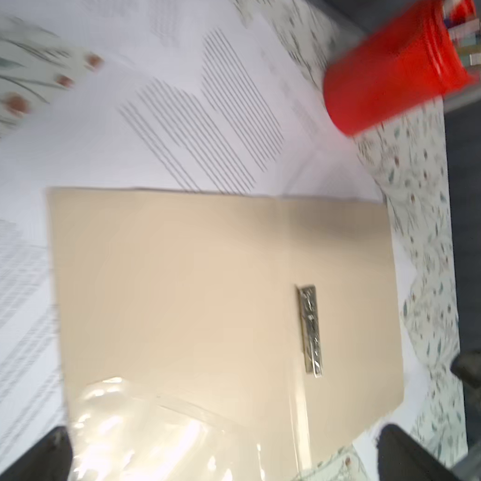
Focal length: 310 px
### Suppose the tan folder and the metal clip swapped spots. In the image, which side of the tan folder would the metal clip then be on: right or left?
left

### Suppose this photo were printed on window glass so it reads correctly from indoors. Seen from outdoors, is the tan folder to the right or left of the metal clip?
right

